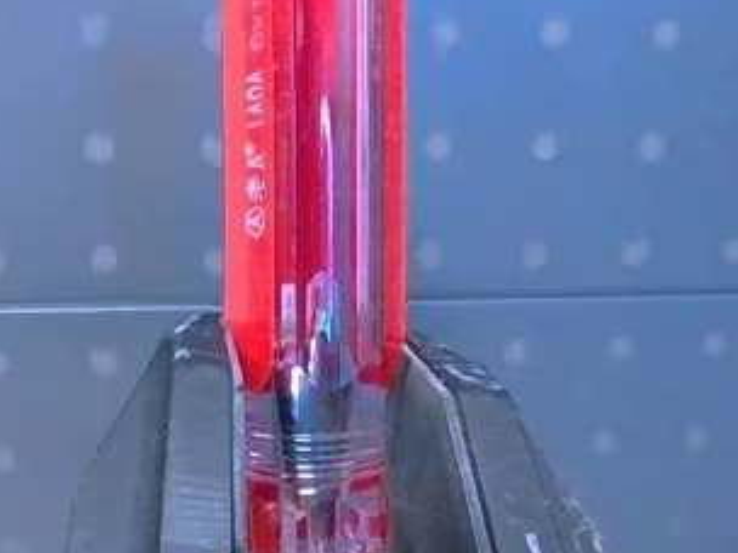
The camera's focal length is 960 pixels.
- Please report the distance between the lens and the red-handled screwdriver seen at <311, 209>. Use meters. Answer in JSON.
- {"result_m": 0.123}
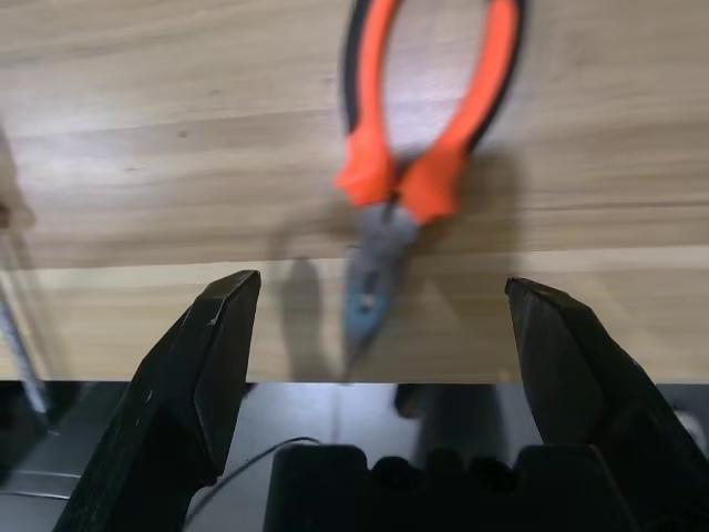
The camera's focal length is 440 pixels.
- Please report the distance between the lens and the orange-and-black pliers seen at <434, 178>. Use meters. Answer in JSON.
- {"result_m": 0.155}
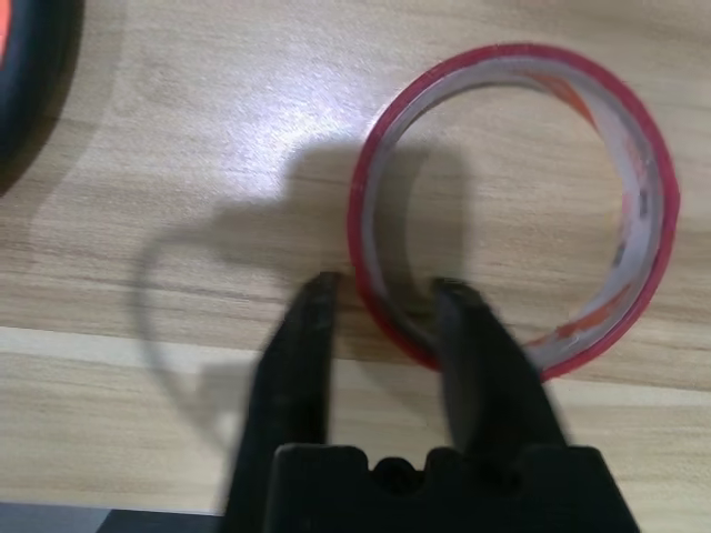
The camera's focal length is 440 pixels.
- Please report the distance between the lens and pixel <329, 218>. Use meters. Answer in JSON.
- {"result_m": 0.124}
